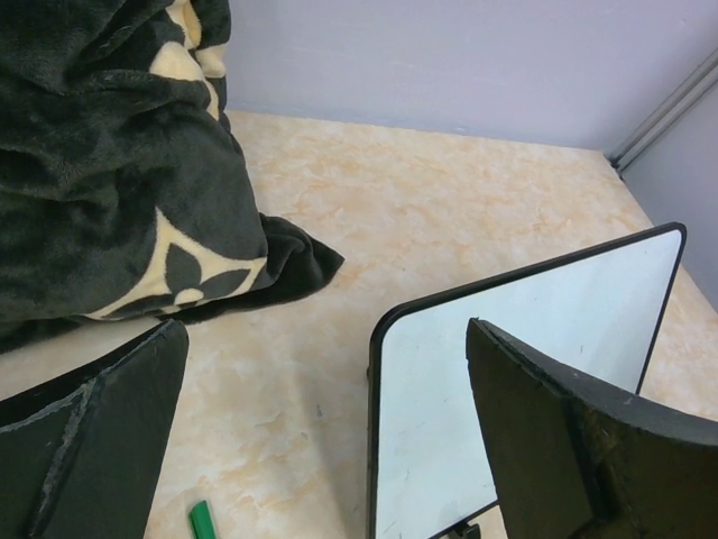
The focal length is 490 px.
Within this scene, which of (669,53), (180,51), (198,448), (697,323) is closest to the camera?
(180,51)

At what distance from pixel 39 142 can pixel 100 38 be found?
7.3cm

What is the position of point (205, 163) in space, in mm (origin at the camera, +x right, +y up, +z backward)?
(-115, 80, -356)

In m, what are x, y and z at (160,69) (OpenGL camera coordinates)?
(-0.126, 0.127, -0.298)

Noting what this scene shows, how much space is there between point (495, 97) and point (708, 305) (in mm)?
416

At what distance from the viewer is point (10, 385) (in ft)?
1.111

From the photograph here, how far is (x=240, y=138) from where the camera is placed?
22.74 inches

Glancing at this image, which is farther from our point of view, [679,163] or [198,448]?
[679,163]

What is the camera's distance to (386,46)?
1.973 ft

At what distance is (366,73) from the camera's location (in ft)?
2.054

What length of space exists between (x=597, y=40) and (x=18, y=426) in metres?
0.794

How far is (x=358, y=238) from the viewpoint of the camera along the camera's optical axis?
549 mm

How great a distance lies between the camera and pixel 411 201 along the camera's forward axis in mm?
616

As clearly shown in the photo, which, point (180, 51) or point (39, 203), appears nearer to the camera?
point (39, 203)

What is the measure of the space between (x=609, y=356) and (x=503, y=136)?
1.559ft

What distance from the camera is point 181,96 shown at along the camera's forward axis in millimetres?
315

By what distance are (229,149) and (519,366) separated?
0.346 m

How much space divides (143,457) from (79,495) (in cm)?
2.9

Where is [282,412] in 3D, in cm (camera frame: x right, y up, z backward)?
(-6.5, -12.0, -40.3)

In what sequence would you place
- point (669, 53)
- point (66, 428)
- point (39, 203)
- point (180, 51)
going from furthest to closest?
point (669, 53), point (180, 51), point (39, 203), point (66, 428)

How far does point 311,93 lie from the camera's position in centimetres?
62.8

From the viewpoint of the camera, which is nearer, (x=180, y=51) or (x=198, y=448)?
(x=180, y=51)

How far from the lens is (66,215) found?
0.274 metres
